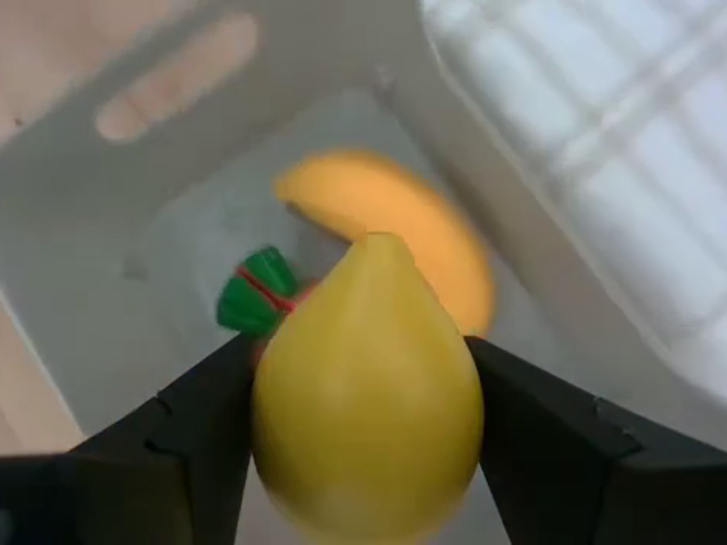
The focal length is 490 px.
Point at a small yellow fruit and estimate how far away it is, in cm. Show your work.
Position in the image: (367, 380)
Edge pixels: (259, 469), (464, 342)
Apparent size = sqrt((464 - 259)^2 + (469 - 342)^2) = 241 px
True size: about 4.3 cm
Depth = focal length * true size / apparent size = 490 * 4.3 / 241 = 8.7 cm
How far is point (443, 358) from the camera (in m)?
0.083
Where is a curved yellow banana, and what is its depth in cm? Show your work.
Position in the image: (350, 188)
Edge pixels: (307, 157), (493, 294)
Apparent size = sqrt((493 - 307)^2 + (294 - 157)^2) = 231 px
True size: about 7.9 cm
Depth = focal length * true size / apparent size = 490 * 7.9 / 231 = 16.8 cm
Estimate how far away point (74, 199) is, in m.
0.153
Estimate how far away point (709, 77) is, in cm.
16.2
